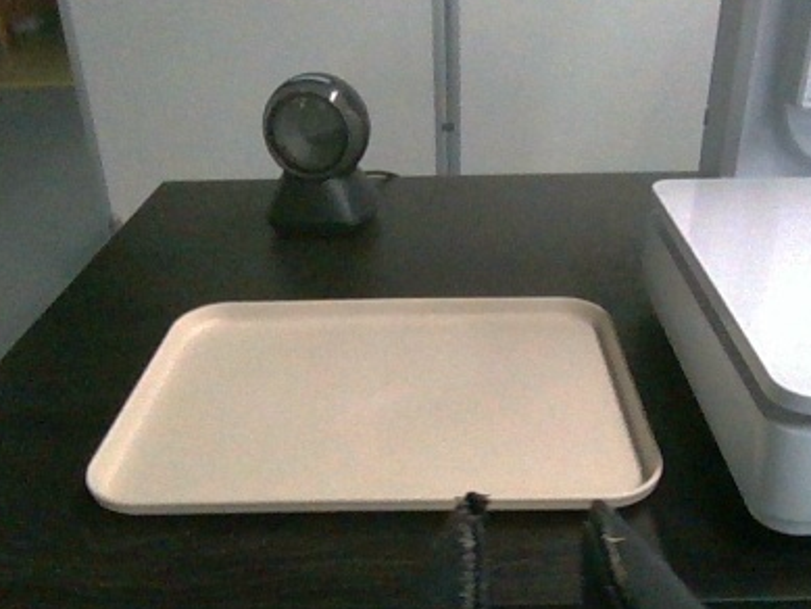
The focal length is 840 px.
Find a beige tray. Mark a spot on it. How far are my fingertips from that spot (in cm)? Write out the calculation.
Where the fingertips would meet: pixel (527, 543), depth ≈ 10.0 cm
Beige tray: pixel (338, 405), depth ≈ 50.7 cm
Forward = object depth - fingertip depth = 50.7 - 10.0 = 40.7 cm
Right of the fingertips ≈ -7.9 cm
Down from the fingertips ≈ 0.8 cm
Straight-line distance = √(forward² + right² + down²) = √(40.7² + (-7.9)² + 0.8²) = 41.5 cm
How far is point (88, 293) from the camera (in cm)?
65.1
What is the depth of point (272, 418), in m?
0.495
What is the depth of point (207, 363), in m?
0.551
